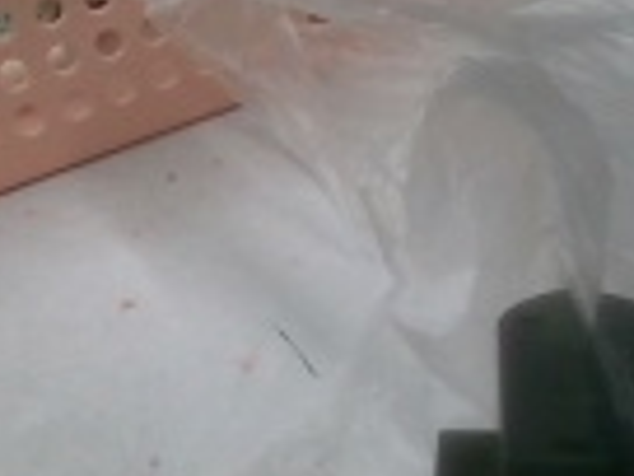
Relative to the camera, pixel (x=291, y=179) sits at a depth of 332 mm.
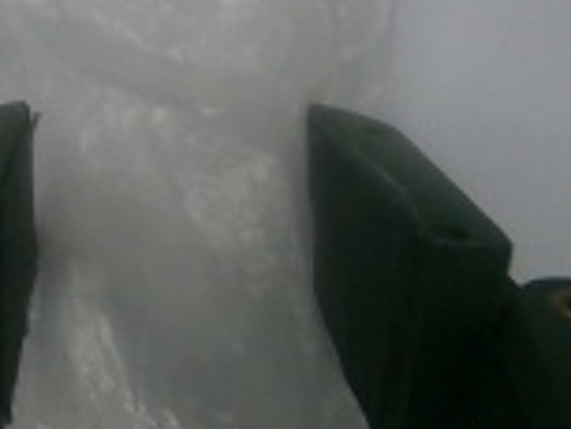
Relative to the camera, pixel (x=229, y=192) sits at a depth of 96 mm.
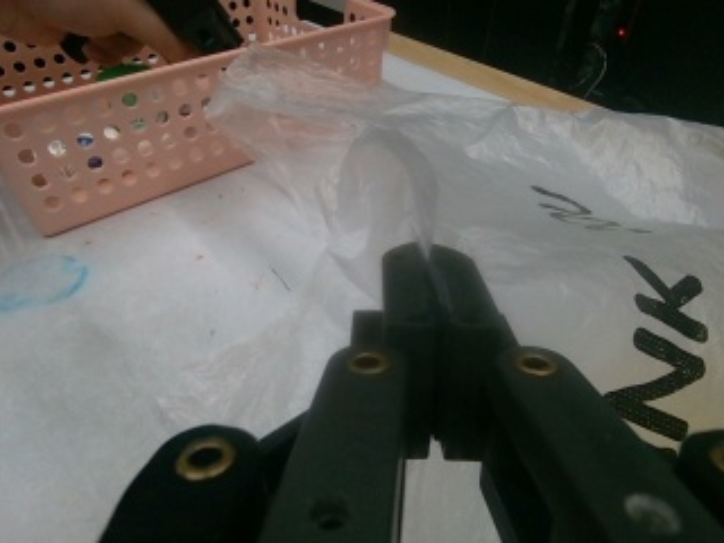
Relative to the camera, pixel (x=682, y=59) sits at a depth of 1430 mm.
